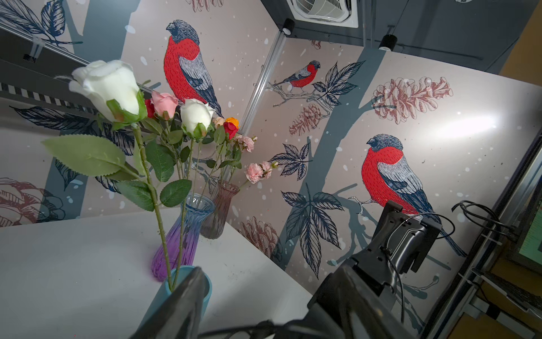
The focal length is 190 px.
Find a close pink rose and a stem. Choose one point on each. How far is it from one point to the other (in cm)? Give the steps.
Close pink rose: pixel (164, 101), depth ~ 42.7 cm
Stem: pixel (153, 197), depth ~ 23.7 cm
Offset in the image plane ~ 19.3 cm
Depth offset = 42.7 - 23.7 = 19.0 cm
Distance = sqrt(offset in the image plane**2 + depth offset**2) = sqrt(19.3**2 + 19.0**2) = 27.1 cm
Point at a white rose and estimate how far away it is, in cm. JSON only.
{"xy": [104, 81], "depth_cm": 17.4}
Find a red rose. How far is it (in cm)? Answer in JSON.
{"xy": [230, 127], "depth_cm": 63.5}
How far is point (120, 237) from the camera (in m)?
0.592
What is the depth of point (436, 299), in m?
0.642
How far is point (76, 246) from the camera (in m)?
0.500
